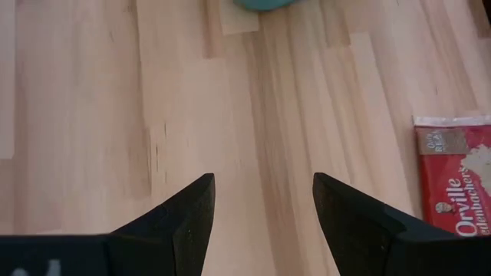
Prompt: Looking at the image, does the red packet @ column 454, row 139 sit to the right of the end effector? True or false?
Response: true

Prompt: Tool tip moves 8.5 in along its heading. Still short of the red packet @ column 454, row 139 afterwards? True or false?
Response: false

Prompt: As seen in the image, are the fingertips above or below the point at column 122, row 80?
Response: below

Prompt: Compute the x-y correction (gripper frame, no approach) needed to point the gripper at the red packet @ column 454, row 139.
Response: right 7.7 in; down 1.1 in

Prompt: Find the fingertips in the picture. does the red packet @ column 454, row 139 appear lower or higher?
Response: higher

